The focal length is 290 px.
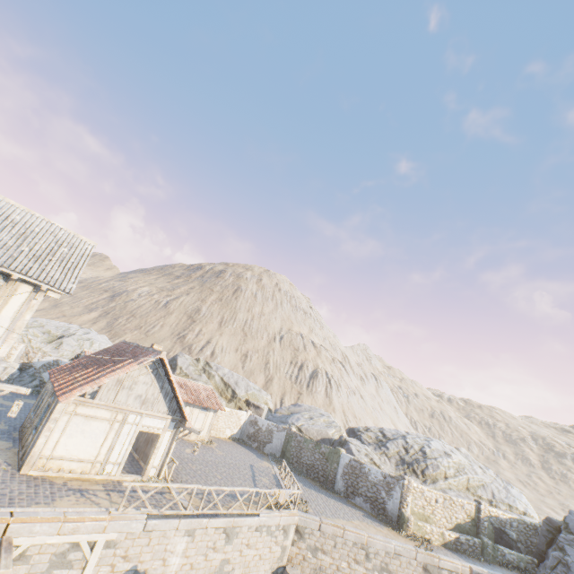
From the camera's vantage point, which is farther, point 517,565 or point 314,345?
point 314,345

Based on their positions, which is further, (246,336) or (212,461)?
(246,336)

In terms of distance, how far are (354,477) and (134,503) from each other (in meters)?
18.4

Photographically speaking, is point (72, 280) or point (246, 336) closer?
point (72, 280)

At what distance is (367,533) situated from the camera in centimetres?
1686

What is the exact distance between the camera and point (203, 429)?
26141 mm

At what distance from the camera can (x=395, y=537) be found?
59.2 ft

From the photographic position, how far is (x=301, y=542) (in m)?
16.1

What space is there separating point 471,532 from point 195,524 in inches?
809

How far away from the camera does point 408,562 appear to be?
16609mm

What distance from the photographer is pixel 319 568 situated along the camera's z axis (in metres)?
15.8

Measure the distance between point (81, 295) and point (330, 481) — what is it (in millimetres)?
75229

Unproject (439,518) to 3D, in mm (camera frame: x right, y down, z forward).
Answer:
(10925, 16661, 20625)

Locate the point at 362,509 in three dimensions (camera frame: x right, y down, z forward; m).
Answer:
(5.70, 16.77, 21.59)

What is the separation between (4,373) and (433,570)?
110ft

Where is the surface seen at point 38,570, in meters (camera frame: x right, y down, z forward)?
(-7.82, 8.92, 9.02)

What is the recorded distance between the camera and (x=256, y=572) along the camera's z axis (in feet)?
47.2

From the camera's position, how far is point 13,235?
12.0m

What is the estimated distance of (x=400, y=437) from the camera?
3316 cm

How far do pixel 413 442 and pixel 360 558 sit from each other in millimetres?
18717

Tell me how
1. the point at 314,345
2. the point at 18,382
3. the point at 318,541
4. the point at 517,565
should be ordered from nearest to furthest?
the point at 318,541 → the point at 517,565 → the point at 18,382 → the point at 314,345

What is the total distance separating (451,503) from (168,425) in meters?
21.1

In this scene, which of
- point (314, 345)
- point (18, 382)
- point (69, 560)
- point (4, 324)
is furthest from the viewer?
point (314, 345)
